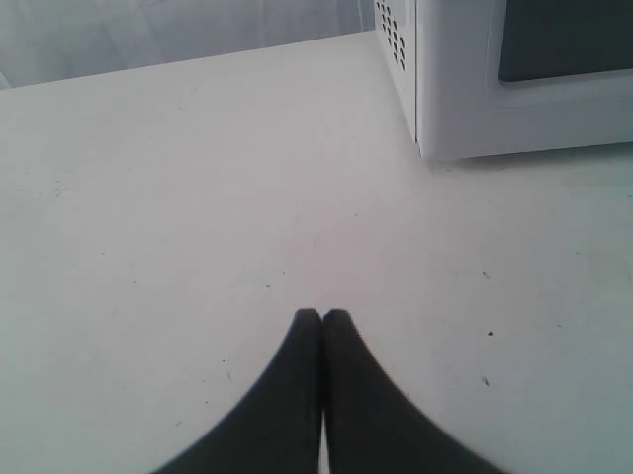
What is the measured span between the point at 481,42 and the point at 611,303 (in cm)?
20.5

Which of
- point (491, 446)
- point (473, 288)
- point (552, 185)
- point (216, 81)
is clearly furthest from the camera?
point (216, 81)

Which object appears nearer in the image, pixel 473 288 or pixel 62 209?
pixel 473 288

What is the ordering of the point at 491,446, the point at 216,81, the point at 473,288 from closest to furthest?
the point at 491,446
the point at 473,288
the point at 216,81

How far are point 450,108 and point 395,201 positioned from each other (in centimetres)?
8.9

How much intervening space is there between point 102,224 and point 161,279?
0.372 feet

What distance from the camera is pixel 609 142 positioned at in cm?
42.4

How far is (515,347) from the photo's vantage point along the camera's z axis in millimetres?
287

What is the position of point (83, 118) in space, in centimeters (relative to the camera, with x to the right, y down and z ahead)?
(-29.7, -12.4, 63.2)

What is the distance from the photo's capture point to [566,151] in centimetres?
44.2

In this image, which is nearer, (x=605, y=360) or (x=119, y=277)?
(x=605, y=360)

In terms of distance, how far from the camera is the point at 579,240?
13.93 inches

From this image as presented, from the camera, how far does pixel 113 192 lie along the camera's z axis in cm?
48.8

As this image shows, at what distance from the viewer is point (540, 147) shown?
0.422 m

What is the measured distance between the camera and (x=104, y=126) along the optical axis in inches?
23.90

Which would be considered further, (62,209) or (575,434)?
(62,209)

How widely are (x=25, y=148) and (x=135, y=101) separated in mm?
144

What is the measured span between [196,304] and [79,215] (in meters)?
0.191

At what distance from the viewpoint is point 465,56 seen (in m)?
0.375

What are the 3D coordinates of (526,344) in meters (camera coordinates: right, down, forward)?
(0.124, 0.076, 0.287)

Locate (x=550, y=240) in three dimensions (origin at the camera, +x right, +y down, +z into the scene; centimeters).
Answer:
(17.1, 1.8, 35.7)

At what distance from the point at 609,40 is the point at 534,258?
0.594 ft

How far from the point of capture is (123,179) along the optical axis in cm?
50.4
